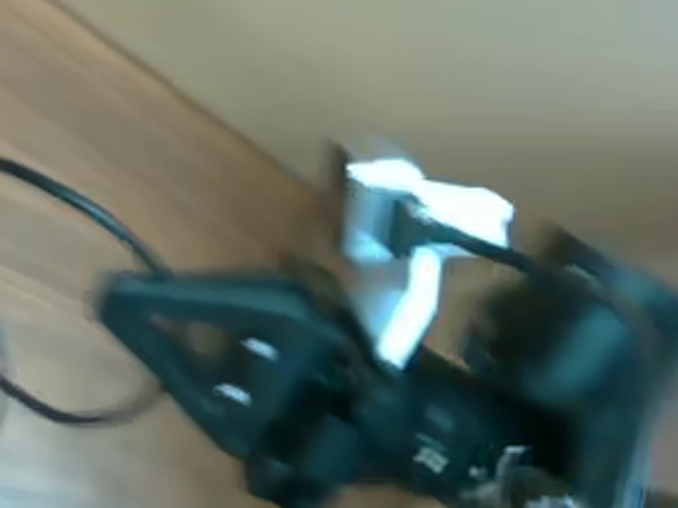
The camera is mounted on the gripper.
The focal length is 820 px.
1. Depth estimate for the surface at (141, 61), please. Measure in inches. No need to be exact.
29 inches.
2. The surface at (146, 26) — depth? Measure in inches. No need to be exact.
27 inches.
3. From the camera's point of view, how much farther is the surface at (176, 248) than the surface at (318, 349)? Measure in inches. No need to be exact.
18 inches.
